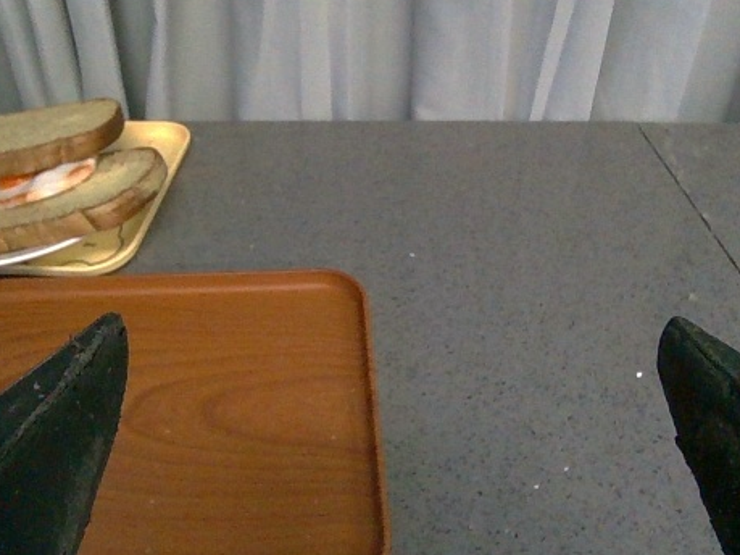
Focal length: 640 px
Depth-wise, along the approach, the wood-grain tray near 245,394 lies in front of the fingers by 197 mm.
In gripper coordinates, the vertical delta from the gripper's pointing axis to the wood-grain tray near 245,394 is 230 mm down.
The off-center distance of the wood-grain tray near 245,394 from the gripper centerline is 66 mm left.
